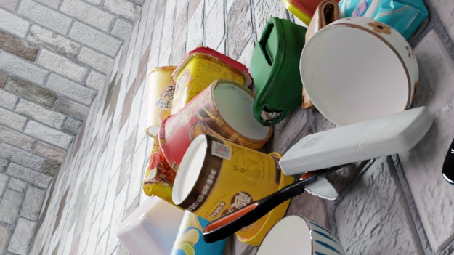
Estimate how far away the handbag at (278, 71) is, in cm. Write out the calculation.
Opposite edges: (279, 17), (272, 126)
Physical span ≈ 14.6 cm
Apparent span = sqrt((279 - 272)^2 + (126 - 17)^2) = 109 px
Focal length ≈ 670 px
Distance = focal length * physical span / apparent span = 670 * 14.6 / 109 = 89.7 cm
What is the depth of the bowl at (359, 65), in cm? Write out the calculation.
Opposite edges: (299, 71), (418, 71)
Physical span ≈ 11.4 cm
Apparent span = 418 - 299 = 119 px
Distance = focal length * physical span / apparent span = 670 * 11.4 / 119 = 64.2 cm
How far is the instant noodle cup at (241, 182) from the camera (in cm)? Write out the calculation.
Opposite edges: (181, 160), (286, 212)
Physical span ≈ 14.4 cm
Apparent span = sqrt((286 - 181)^2 + (212 - 160)^2) = 117 px
Distance = focal length * physical span / apparent span = 670 * 14.4 / 117 = 82.5 cm
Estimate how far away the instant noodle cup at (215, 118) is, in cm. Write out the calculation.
Opposite edges: (162, 151), (272, 127)
Physical span ≈ 15.7 cm
Apparent span = sqrt((272 - 162)^2 + (151 - 127)^2) = 113 px
Distance = focal length * physical span / apparent span = 670 * 15.7 / 113 = 93.1 cm
